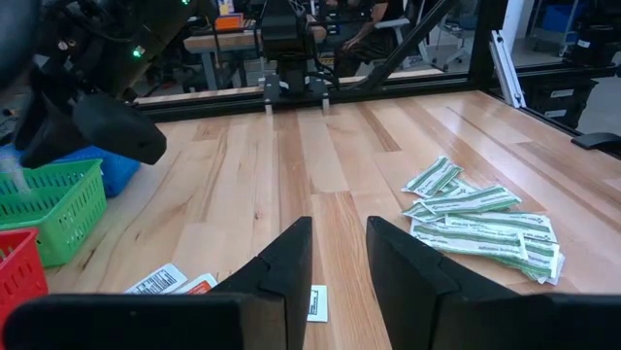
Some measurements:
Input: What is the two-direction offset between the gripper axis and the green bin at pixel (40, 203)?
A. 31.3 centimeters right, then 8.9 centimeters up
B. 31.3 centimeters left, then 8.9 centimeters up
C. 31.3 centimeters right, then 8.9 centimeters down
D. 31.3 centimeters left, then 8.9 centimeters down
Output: D.
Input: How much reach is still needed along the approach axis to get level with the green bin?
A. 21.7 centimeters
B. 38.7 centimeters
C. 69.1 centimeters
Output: A.
